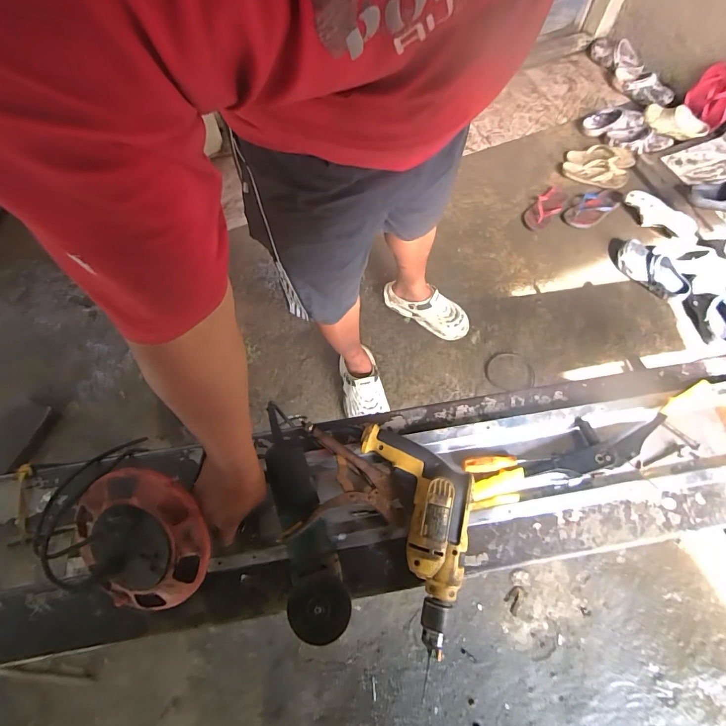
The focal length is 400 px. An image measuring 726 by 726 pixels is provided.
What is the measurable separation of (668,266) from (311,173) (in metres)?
1.374

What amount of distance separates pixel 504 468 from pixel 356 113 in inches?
21.17

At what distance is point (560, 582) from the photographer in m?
1.034

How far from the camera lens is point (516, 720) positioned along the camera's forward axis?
0.923 meters

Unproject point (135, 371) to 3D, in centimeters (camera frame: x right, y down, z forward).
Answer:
(-71.6, 2.6, 124.6)

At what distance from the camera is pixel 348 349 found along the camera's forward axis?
106.2cm

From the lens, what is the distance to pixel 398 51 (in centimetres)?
23.8

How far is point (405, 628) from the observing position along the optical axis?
98.7cm

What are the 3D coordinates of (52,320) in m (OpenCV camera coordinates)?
(-1.055, -0.145, 1.345)

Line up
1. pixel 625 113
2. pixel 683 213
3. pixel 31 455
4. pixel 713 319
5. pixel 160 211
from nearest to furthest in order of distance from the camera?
1. pixel 160 211
2. pixel 31 455
3. pixel 713 319
4. pixel 683 213
5. pixel 625 113

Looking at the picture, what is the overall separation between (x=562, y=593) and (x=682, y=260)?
1176 mm

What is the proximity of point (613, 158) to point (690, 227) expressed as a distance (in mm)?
391

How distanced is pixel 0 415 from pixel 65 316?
1.170 ft

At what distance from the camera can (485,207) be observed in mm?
1514

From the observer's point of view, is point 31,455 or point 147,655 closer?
point 147,655

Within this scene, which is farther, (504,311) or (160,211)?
(504,311)

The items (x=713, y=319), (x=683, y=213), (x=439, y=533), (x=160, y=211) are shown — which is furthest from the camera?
(x=683, y=213)

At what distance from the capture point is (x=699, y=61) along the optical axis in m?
1.488

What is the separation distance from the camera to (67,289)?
137.2cm

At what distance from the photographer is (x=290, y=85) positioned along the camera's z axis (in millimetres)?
243

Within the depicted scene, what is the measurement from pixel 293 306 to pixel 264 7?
29.03 inches

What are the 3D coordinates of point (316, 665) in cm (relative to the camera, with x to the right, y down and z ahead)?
(-11.1, 72.6, 94.9)

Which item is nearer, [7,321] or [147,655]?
[147,655]
